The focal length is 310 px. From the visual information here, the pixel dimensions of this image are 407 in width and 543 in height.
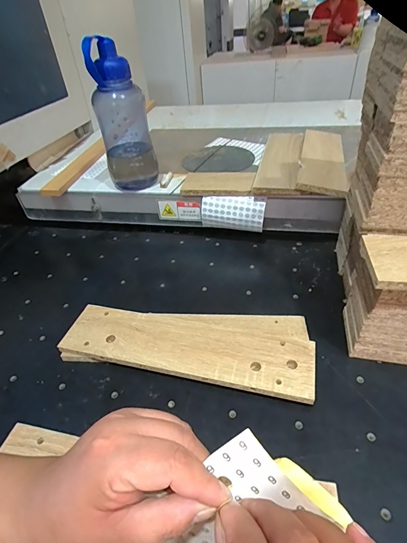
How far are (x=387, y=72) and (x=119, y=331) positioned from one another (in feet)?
1.66

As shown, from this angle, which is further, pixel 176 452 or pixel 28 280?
pixel 28 280

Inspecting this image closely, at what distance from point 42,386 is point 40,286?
0.26 meters

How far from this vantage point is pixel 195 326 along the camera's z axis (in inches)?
19.58

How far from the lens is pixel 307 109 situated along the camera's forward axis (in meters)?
1.05

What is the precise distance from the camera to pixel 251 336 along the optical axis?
47.4 cm

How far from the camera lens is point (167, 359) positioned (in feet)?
1.50

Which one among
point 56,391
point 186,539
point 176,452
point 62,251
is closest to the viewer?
point 176,452

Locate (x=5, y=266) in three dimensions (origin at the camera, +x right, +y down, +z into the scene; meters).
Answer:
(-0.442, -0.011, 0.701)

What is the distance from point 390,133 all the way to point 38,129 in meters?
0.88

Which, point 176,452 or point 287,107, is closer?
point 176,452

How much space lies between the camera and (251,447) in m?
0.18

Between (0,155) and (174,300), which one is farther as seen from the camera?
(0,155)

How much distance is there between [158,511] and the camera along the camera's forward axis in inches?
6.78

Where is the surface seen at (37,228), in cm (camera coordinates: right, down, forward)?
(-44.0, -11.5, 83.4)

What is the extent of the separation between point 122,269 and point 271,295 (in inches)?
12.41

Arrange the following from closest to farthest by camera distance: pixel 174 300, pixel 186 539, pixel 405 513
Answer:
pixel 186 539 < pixel 405 513 < pixel 174 300

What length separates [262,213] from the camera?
2.078 feet

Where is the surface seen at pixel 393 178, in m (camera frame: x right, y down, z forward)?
(0.234, -0.114, 0.388)

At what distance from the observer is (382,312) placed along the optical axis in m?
0.40

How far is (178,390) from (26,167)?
924mm

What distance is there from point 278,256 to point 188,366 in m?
0.32

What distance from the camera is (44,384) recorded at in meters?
0.47
